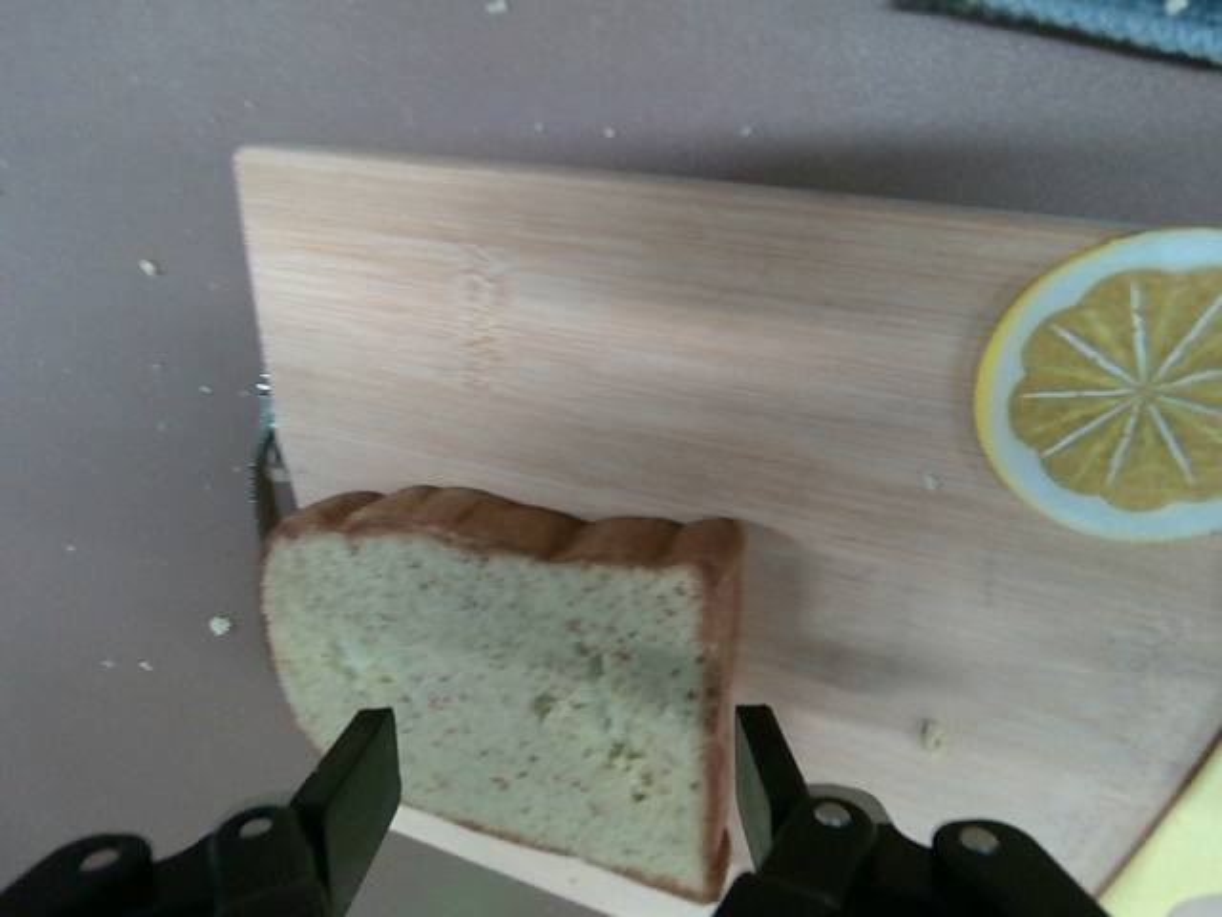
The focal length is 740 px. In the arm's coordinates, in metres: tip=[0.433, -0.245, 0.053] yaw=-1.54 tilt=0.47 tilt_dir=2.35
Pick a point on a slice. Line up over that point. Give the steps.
Slice: at (548, 650)
Where the gripper would land: (604, 661)
Error right in the picture ≈ -0.016 m
Error up in the picture ≈ -0.002 m
Picture right, in the arm's axes = (cos(yaw), sin(yaw)) = (cos(-1.54), sin(-1.54)) = (0.031, -1.000)
Picture up, in the arm's axes = (-sin(yaw), cos(yaw)) = (1.000, 0.031)
Move = error right * picture right + error up * picture up = -0.016 * (0.031, -1.000) + (-0.002) * (1.000, 0.031) = (-0.002, 0.016) m
Target = tip + move = (0.433, -0.245) + (-0.002, 0.016) = (0.431, -0.229) m
Distance to move = sqrt((-0.002)^2 + 0.016^2) = 0.016 m
Lined up to begin with (within 0.02 m)? 0.016 < 0.02, so yes
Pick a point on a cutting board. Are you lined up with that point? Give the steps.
Cutting board: at (587, 344)
Where the gripper would land: (604, 661)
Error right in the picture ≈ -0.011 m
Error up in the picture ≈ 0.075 m
Picture right, in the arm's axes = (cos(yaw), sin(yaw)) = (cos(-1.54), sin(-1.54)) = (0.031, -1.000)
Picture up, in the arm's axes = (-sin(yaw), cos(yaw)) = (1.000, 0.031)
Move = error right * picture right + error up * picture up = -0.011 * (0.031, -1.000) + 0.075 * (1.000, 0.031) = (0.075, 0.013) m
Target = tip + move = (0.433, -0.245) + (0.075, 0.013) = (0.508, -0.232) m
Distance to move = sqrt(0.075^2 + 0.013^2) = 0.076 m
Lined up (within 0.02 m)? 0.076 >= 0.02, so no
